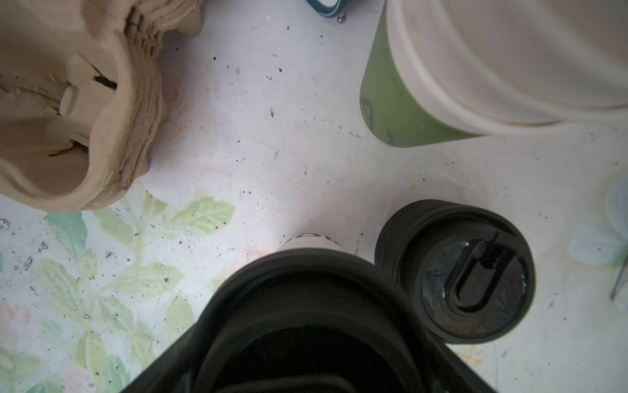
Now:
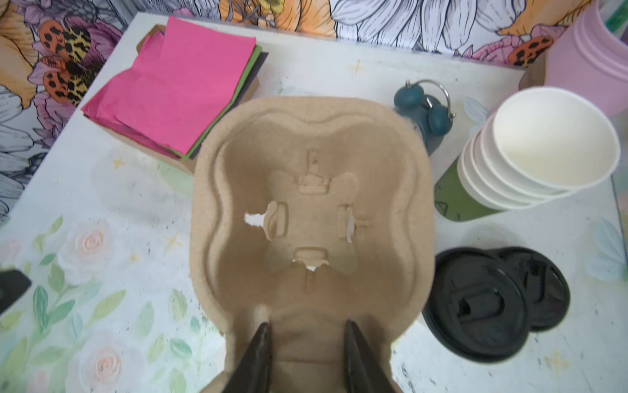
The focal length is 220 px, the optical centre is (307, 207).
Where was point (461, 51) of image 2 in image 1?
out of view
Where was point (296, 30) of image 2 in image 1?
out of view
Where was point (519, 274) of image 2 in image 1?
[458, 261]
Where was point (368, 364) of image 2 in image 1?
on the gripper
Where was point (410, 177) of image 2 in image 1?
moved
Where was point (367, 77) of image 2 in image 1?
out of view
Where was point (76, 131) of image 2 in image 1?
out of view
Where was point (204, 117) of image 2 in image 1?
out of view
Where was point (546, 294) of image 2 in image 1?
[491, 300]
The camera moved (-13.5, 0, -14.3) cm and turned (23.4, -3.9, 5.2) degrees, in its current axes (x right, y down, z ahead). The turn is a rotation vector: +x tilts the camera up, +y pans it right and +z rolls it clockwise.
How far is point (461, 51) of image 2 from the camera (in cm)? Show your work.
In image 1: out of view, so can't triangulate
Estimated depth ≈ 41.3 cm
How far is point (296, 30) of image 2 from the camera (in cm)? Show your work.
In image 1: out of view, so can't triangulate
Estimated depth ≈ 47.1 cm
